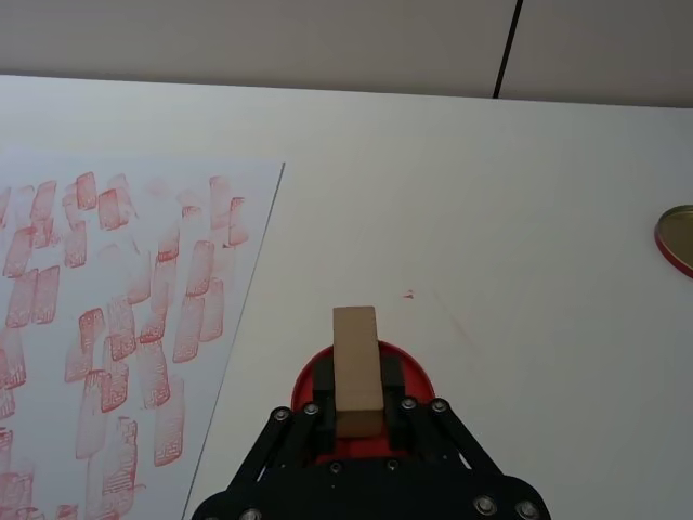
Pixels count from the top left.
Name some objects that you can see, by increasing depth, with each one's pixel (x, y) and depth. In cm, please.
white paper sheet: [125, 283]; 24.5 cm
round metal lid: [674, 230]; 26.4 cm

